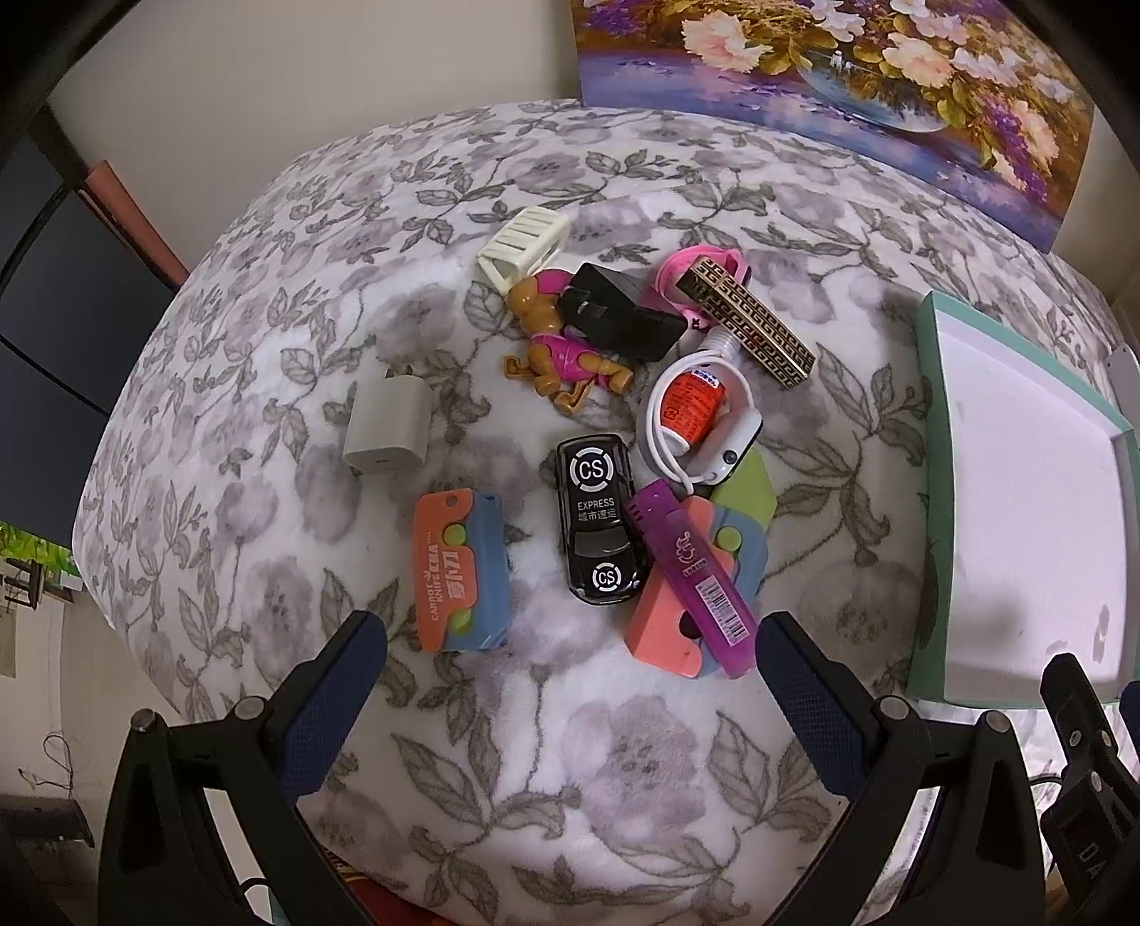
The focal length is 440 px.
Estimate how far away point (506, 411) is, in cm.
22.1
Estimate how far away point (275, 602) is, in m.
0.204
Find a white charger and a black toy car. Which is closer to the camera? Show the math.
White charger: at (390, 422), depth ≈ 20.0 cm
Black toy car: at (607, 560), depth ≈ 17.2 cm
Compare the depths: 17.2 < 20.0
Closer to the camera: black toy car
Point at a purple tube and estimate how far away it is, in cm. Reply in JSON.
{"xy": [702, 586], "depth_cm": 14.9}
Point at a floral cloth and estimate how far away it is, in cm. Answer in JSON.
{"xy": [543, 779], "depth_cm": 15.9}
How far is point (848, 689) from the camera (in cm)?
6.8
